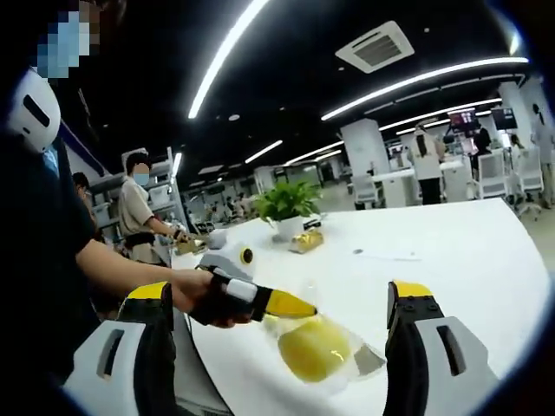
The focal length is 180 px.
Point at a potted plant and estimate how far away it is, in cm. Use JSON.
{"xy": [288, 203], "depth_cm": 92.4}
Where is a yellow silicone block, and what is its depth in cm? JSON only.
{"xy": [315, 348], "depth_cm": 12.9}
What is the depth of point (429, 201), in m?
2.025
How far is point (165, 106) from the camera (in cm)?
234.9
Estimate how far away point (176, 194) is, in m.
2.163
